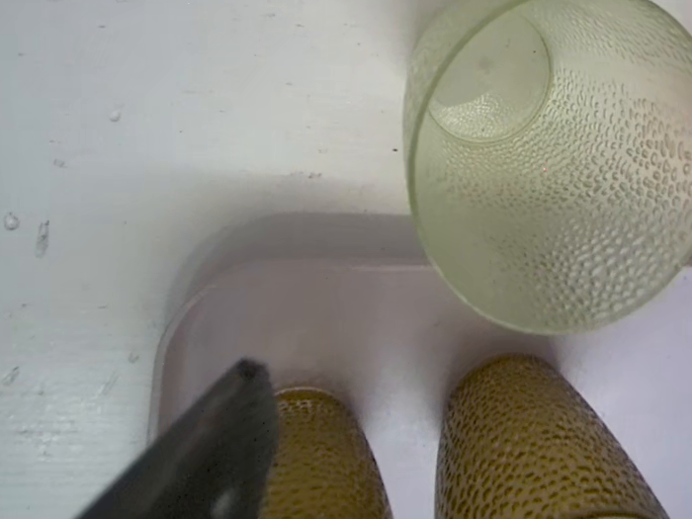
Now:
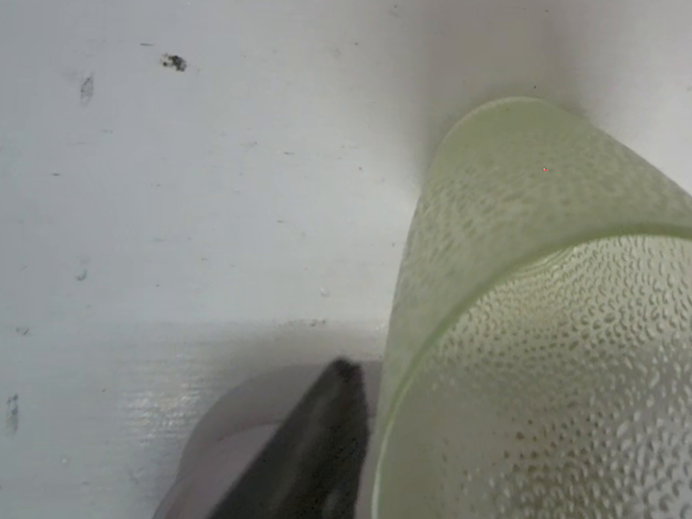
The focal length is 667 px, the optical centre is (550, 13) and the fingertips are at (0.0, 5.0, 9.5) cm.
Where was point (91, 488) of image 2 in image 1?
[106, 312]
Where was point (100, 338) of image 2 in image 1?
[126, 175]
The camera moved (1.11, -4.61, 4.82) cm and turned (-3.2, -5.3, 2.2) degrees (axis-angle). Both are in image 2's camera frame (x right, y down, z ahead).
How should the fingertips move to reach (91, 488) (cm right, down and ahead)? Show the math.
Match in image 1: (106, 312)
Lens distortion: small
With the camera's turn undone = (106, 312) rotated by (3.2, 5.3, -2.2) degrees = (209, 268)
Disparity in y = 268 - 488 = -220 px
Pixels from centre = 268 - 13 = 255 px
Depth = (focal length * move down - pixels from centre * move ahead) / disparity = (667 * (-4.61) - 255 * 4.82) / (-220) = (-3074.87 - 1229.1) / (-220) = -4303.97 / (-220) = 19.6 cm
Right of the camera ≈ -13.6 cm
Down from the camera ≈ 13.2 cm
Offset = (right, down, depth) - fingertips = (-13.6, 13.2, 19.6) - (0.0, 5.0, 9.5) = (-13.6, 8.2, 10.1) cm
Between the fingers? no
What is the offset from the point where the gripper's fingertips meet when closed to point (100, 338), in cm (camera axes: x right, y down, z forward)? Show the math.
Match in image 1: (126, 175)
Lens distortion: small
With the camera's turn undone = (126, 175) rotated by (3.2, 5.3, -2.2) degrees = (218, 143)
Disparity in y = 143 - 338 = -195 px
Pixels from centre = 143 - 13 = 130 px
Depth = (focal length * move down - pixels from centre * move ahead) / disparity = (667 * (-4.61) - 130 * 4.82) / (-195) = (-3074.87 - 626.6) / (-195) = -3701.47 / (-195) = 19.0 cm
Right of the camera ≈ -12.9 cm
Down from the camera ≈ 8.7 cm
Offset = (right, down, depth) - fingertips = (-12.9, 8.7, 19.0) - (0.0, 5.0, 9.5) = (-12.9, 3.7, 9.5) cm
Between the fingers? no
